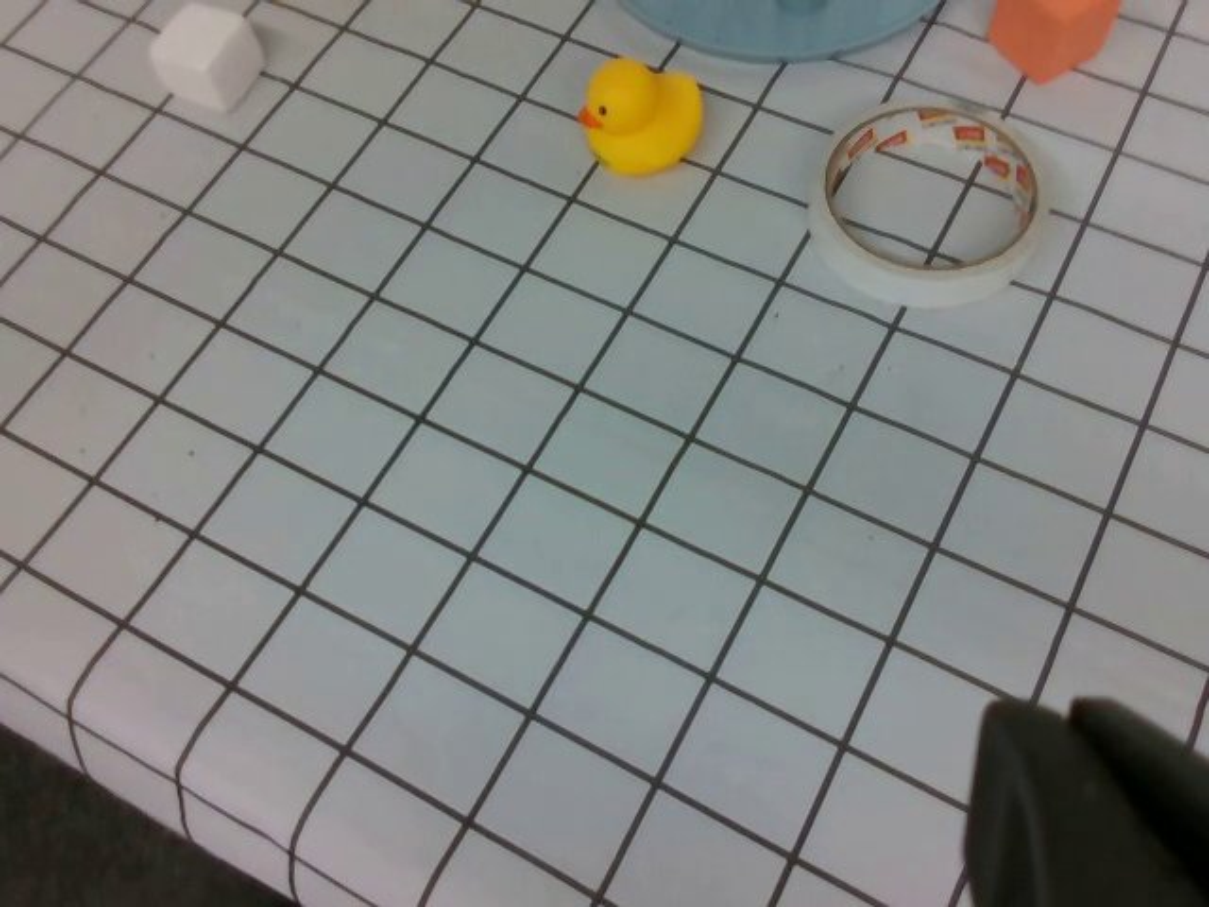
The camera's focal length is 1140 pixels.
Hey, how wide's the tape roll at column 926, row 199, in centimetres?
9.3 cm wide.
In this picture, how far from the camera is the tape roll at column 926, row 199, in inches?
It's 18.9 in away.
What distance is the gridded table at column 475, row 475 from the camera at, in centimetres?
Around 43.2 cm.
